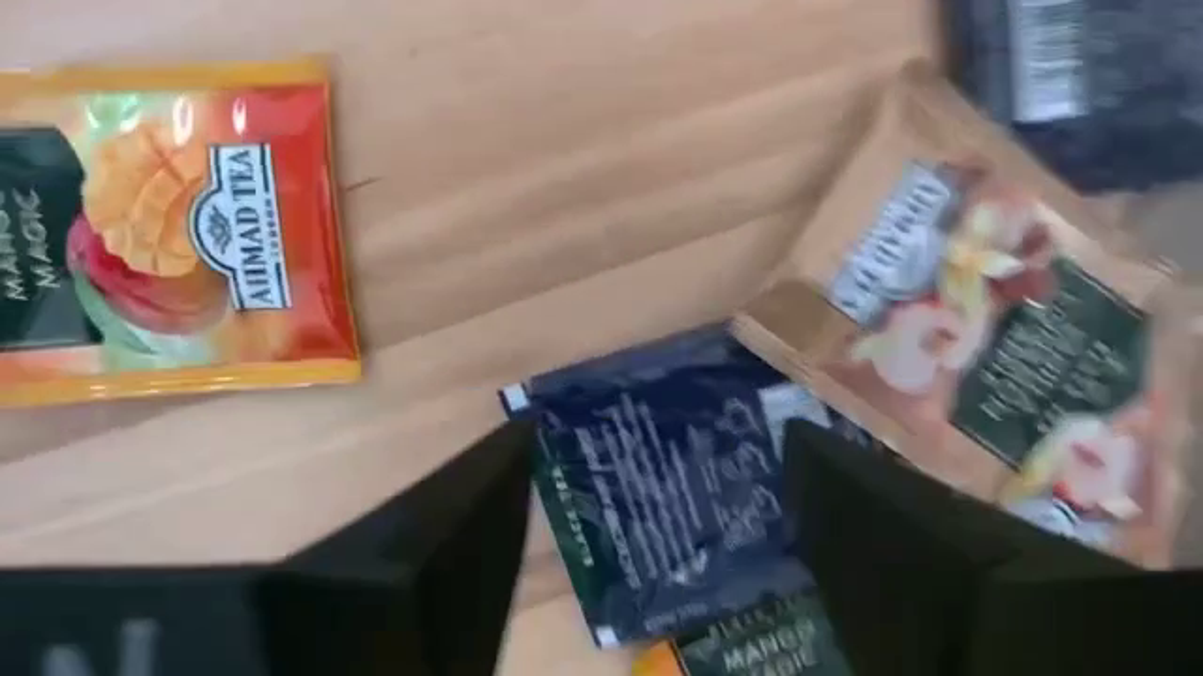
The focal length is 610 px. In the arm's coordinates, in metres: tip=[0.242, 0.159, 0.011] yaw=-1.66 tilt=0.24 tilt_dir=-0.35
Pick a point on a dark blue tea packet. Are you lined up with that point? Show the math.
Dark blue tea packet: pixel (662, 415)
Going straight down, the gripper lands at: (650, 424)
Error right in the image ≈ 0.003 m
Error up in the image ≈ 0.001 m
Image right, in the arm's axes = (cos(yaw), sin(yaw)) = (cos(-1.66), sin(-1.66)) = (-0.089, -0.996)
Image up, in the arm's axes = (-sin(yaw), cos(yaw)) = (0.996, -0.089)
Move = error right * image right + error up * image up = 0.003 * (-0.089, -0.996) + 0.001 * (0.996, -0.089) = (0.001, -0.003) m
Target = tip + move = (0.242, 0.159) + (0.001, -0.003) = (0.243, 0.156) m
Length of the move = sqrt(0.001^2 + (-0.003)^2) = 0.003 m
Lined up (within 0.02 m)? 0.003 < 0.02, so yes
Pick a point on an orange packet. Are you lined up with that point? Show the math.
Orange packet: pixel (173, 288)
Going straight down, the gripper lands at: (650, 424)
Error right in the image ≈ -0.097 m
Error up in the image ≈ 0.028 m
Image right, in the arm's axes = (cos(yaw), sin(yaw)) = (cos(-1.66), sin(-1.66)) = (-0.089, -0.996)
Image up, in the arm's axes = (-sin(yaw), cos(yaw)) = (0.996, -0.089)
Move = error right * image right + error up * image up = -0.097 * (-0.089, -0.996) + 0.028 * (0.996, -0.089) = (0.037, 0.094) m
Target = tip + move = (0.242, 0.159) + (0.037, 0.094) = (0.279, 0.253) m
Length of the move = sqrt(0.037^2 + 0.094^2) = 0.101 m
Lined up (within 0.02 m)? 0.101 >= 0.02, so no
